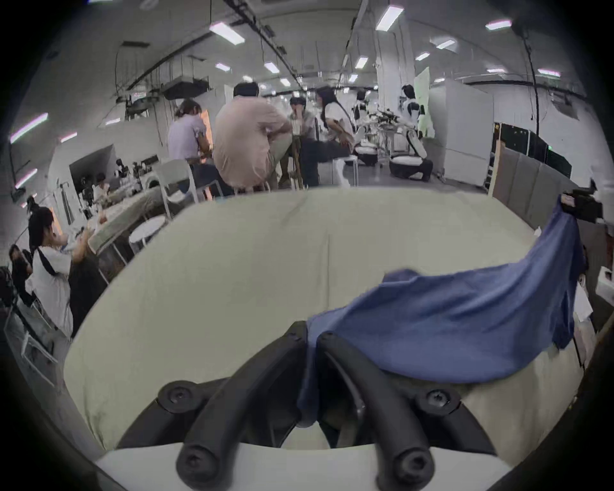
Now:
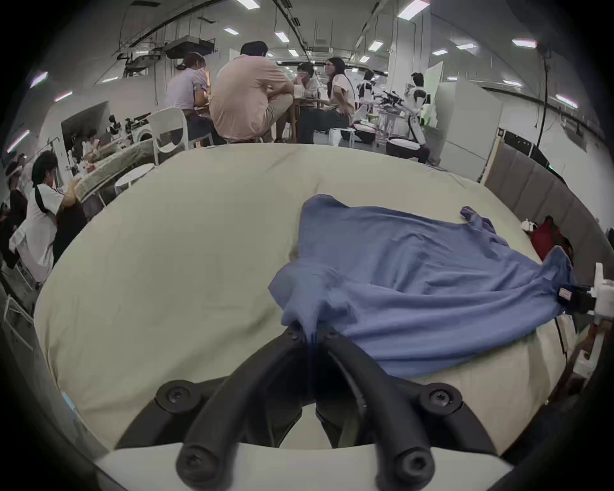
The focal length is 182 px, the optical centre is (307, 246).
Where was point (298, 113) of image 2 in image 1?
[299, 146]
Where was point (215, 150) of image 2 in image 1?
[224, 205]
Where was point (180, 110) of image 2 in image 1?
[184, 160]
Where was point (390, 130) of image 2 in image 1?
[391, 147]
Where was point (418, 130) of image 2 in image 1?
[418, 144]
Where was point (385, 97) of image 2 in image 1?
[380, 115]
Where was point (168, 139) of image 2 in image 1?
[176, 188]
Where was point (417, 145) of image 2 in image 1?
[420, 159]
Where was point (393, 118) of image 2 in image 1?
[392, 135]
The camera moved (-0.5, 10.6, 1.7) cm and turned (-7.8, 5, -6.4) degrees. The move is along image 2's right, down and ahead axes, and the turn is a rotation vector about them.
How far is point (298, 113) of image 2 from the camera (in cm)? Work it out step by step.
Match in image 1: (299, 146)
Lens distortion: too large to triangulate
Estimated depth ≈ 161.7 cm
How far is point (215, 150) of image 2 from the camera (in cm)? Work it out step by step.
Match in image 1: (224, 205)
Lens distortion: too large to triangulate
Estimated depth ≈ 76.4 cm
